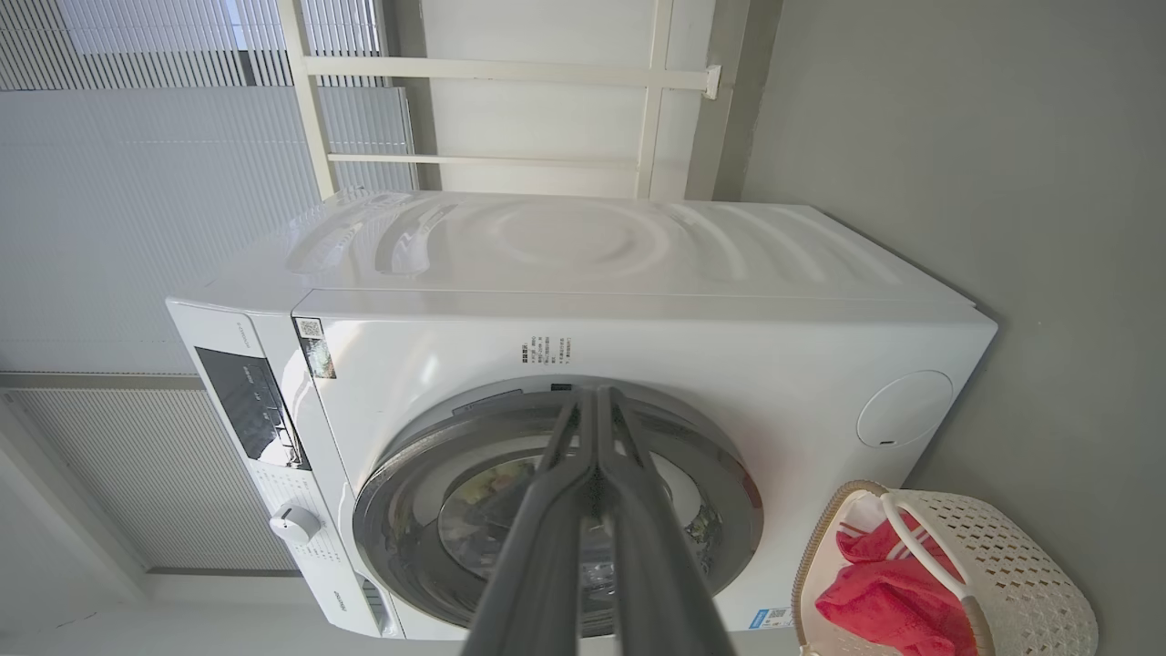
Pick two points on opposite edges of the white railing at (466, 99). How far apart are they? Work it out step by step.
Actual span: about 77.5 cm
Edge pixels: (297, 99), (661, 99)
Span in pixels = 661 - 297 = 364 px
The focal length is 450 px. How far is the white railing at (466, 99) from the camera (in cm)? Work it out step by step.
Distance = focal length * actual span / span in pixels = 450 * 77.5 / 364 = 95.8 cm
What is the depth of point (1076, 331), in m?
0.354
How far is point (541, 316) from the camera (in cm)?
39.0
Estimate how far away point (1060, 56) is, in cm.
35.9
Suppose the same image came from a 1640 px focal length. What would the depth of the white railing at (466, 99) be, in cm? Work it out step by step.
Distance = focal length * actual span / span in pixels = 1640 * 77.5 / 364 = 349.2 cm
